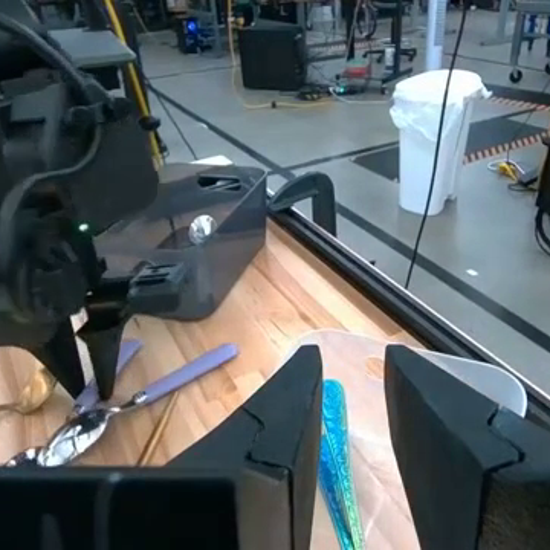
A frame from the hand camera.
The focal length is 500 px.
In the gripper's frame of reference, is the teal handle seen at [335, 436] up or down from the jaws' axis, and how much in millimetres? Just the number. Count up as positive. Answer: -141
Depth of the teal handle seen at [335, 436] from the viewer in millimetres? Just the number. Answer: 302
